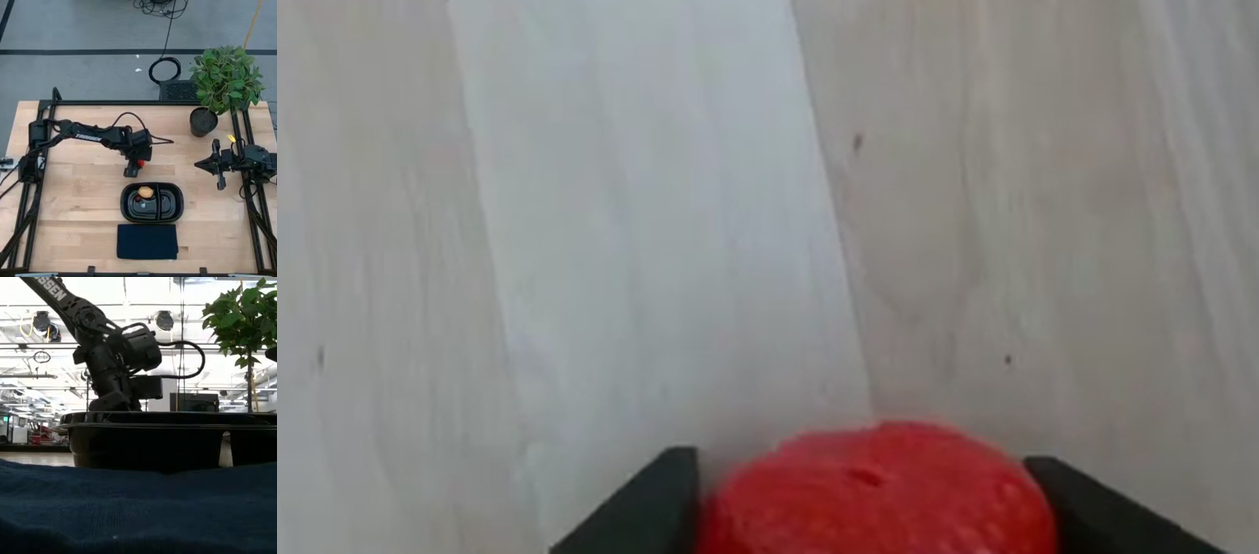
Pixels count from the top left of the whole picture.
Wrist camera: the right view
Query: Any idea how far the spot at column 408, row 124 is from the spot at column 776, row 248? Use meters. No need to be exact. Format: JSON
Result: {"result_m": 0.05}
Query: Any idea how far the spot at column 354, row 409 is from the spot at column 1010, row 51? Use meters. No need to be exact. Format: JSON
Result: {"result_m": 0.10}
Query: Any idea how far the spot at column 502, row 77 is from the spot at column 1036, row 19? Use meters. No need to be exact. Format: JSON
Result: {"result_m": 0.07}
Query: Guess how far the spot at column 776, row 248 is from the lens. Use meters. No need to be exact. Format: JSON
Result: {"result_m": 0.11}
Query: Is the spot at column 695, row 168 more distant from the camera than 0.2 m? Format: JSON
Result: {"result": false}
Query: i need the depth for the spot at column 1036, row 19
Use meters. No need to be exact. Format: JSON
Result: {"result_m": 0.11}
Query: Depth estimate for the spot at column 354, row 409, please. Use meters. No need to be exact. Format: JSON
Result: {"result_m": 0.11}
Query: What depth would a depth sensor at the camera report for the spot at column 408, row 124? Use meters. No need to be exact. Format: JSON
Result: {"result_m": 0.11}
